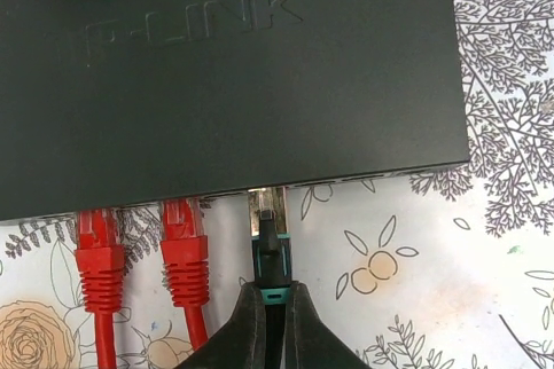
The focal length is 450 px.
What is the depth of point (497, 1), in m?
0.140
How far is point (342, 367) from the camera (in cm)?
8.1
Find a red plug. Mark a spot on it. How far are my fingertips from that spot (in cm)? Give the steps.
Where the fingertips would meet: pixel (278, 294), depth ~ 14.9 cm
Red plug: pixel (100, 253), depth ~ 14.8 cm
Forward = object depth - fingertip depth = 14.8 - 14.9 = -0.1 cm
Right of the fingertips ~ -5.9 cm
Down from the fingertips ~ -1.3 cm
Total distance = sqrt(forward**2 + right**2 + down**2) = sqrt((-0.1)**2 + (-5.9)**2 + (-1.3)**2) = 6.0 cm
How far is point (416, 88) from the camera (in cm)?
12.3
